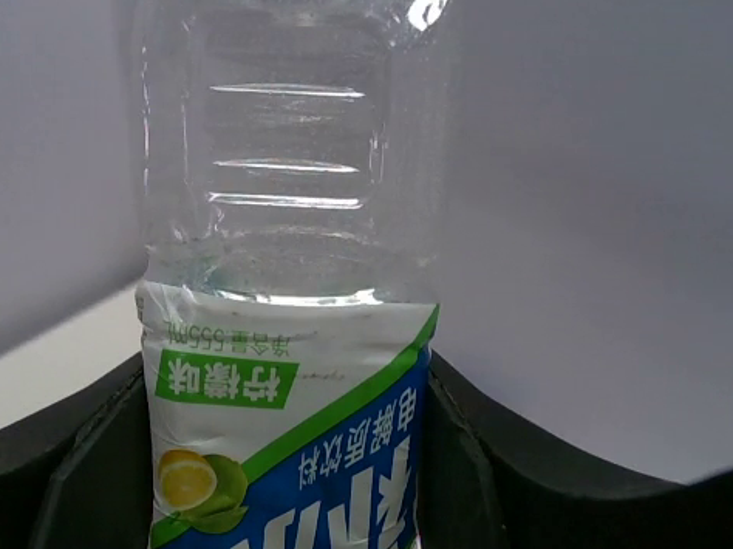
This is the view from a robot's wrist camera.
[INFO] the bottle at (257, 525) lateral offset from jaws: left: 0.004 m
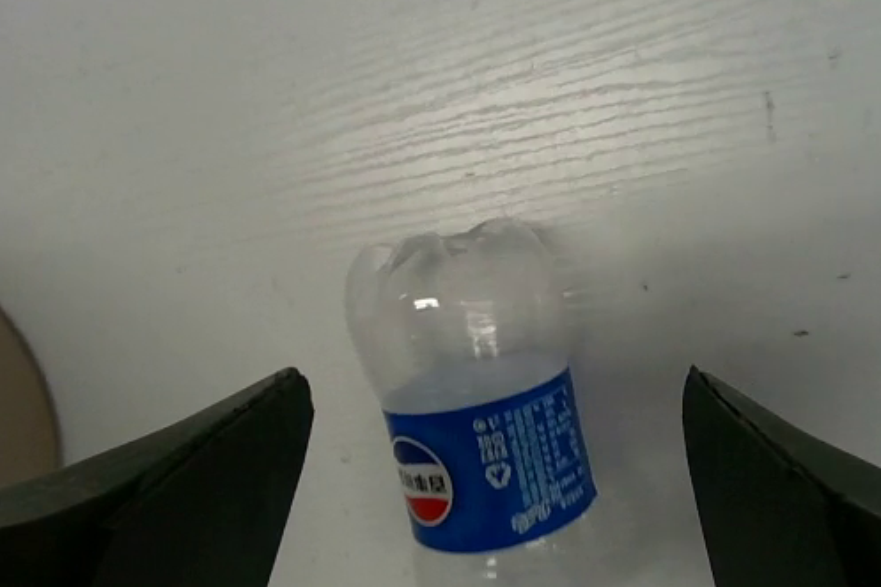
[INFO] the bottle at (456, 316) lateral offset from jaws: left: 0.012 m
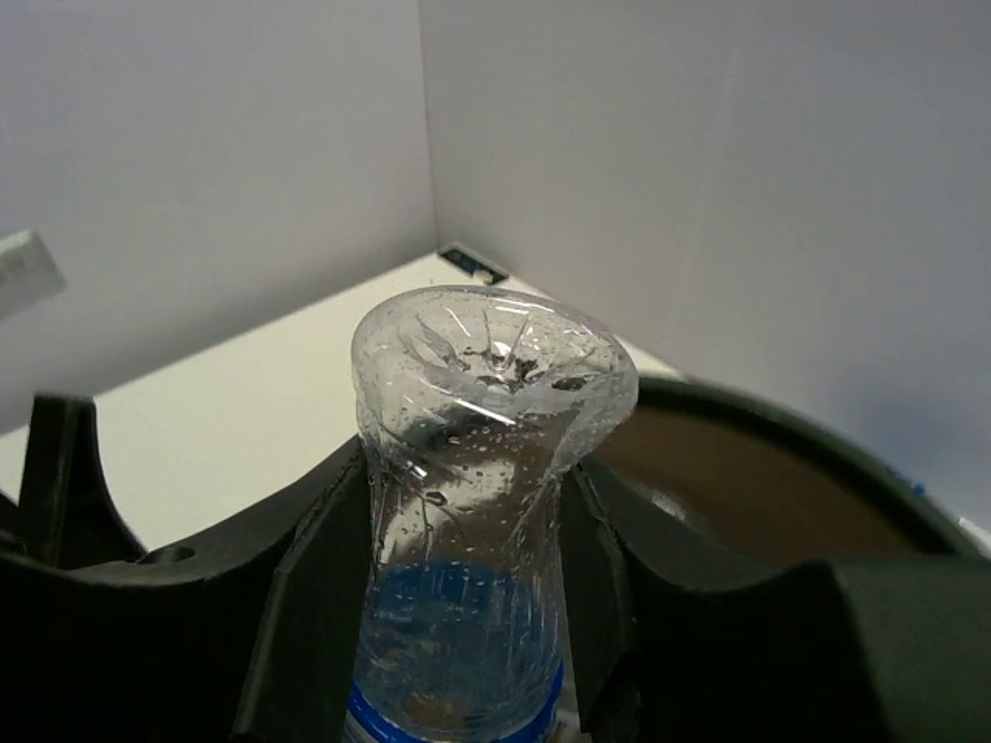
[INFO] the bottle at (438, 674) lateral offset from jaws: left: 0.007 m
